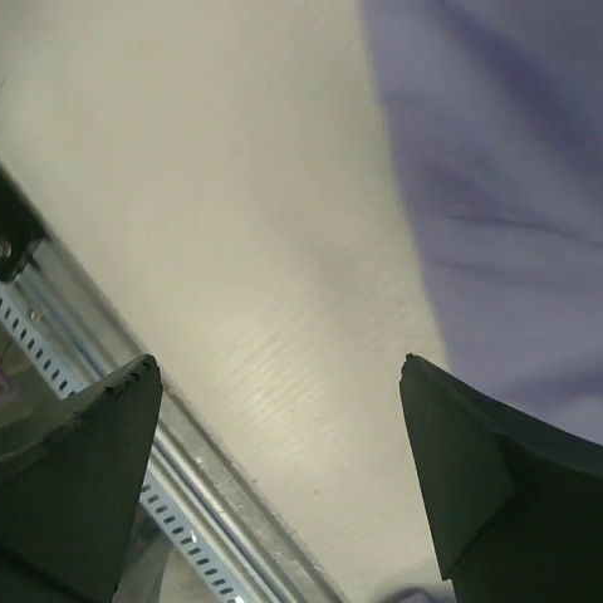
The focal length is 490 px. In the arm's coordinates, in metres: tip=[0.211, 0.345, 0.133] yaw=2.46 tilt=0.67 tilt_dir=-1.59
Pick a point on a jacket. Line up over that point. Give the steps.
Jacket: at (535, 189)
Going straight down, the gripper lands at: (384, 264)
Offset right in the picture ≈ 0.063 m
Offset up in the picture ≈ 0.042 m
Picture right, in the arm's axes = (cos(yaw), sin(yaw)) = (cos(2.46), sin(2.46)) = (-0.777, 0.630)
Picture up, in the arm's axes = (-sin(yaw), cos(yaw)) = (-0.630, -0.777)
Move = offset right · picture right + offset up · picture up = 0.063 · (-0.777, 0.630) + 0.042 · (-0.630, -0.777) = (-0.075, 0.007) m
Goal = tip + move = (0.211, 0.345) + (-0.075, 0.007) = (0.136, 0.352) m
Length of the move = √((-0.075)² + 0.007²) = 0.075 m
Lined up before moving (within 0.02 m)? 0.075 ≥ 0.02, so no
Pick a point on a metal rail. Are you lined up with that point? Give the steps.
Metal rail: at (196, 503)
Going straight down, the gripper lands at: (384, 264)
Offset right in the picture ≈ -0.135 m
Offset up in the picture ≈ -0.214 m
Picture right, in the arm's axes = (cos(yaw), sin(yaw)) = (cos(2.46), sin(2.46)) = (-0.777, 0.630)
Picture up, in the arm's axes = (-sin(yaw), cos(yaw)) = (-0.630, -0.777)
Move = offset right · picture right + offset up · picture up = -0.135 · (-0.777, 0.630) + (-0.214) · (-0.630, -0.777) = (0.240, 0.081) m
Goal = tip + move = (0.211, 0.345) + (0.240, 0.081) = (0.451, 0.426) m
Length of the move = √(0.240² + 0.081²) = 0.253 m
Lined up (within 0.02 m)? 0.253 ≥ 0.02, so no
